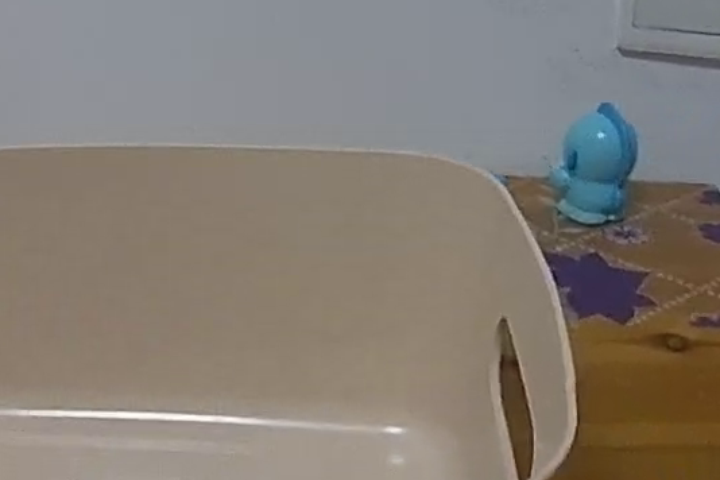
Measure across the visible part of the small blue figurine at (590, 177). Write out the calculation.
Real span ~ 7.4 cm
Edges: (580, 223), (609, 102)
Span in pixels = sqrt((609 - 580)**2 + (223 - 102)**2) = 124 px
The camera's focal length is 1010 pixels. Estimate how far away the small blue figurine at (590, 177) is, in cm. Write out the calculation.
Depth = focal length * real span / span in pixels = 1010 * 7.4 / 124 = 60.3 cm
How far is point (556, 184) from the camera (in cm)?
59.9
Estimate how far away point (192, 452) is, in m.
0.385
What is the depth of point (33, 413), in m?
0.394
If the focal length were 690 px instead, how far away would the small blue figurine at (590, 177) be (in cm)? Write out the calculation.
Depth = focal length * real span / span in pixels = 690 * 7.4 / 124 = 41.2 cm
